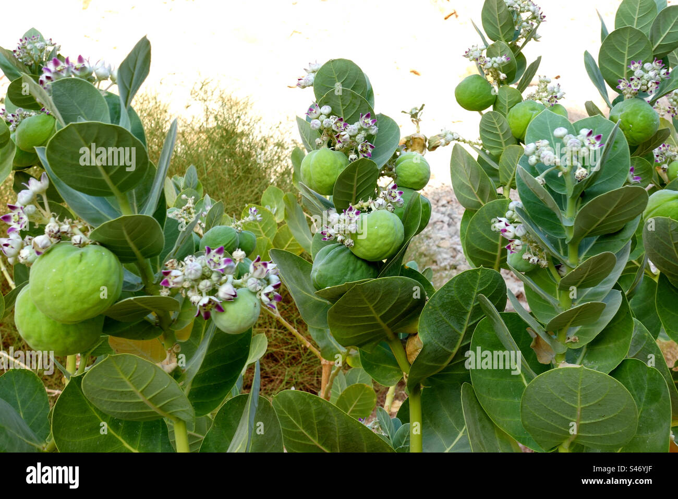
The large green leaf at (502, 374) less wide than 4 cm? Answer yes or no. No.
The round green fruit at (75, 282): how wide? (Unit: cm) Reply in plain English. Looks like 8.4 cm.
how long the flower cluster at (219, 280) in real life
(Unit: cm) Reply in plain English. Looks like 11.1 cm.
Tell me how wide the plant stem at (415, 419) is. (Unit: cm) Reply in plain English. 1.3 cm or so.
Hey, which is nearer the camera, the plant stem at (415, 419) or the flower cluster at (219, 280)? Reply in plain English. Closer: the flower cluster
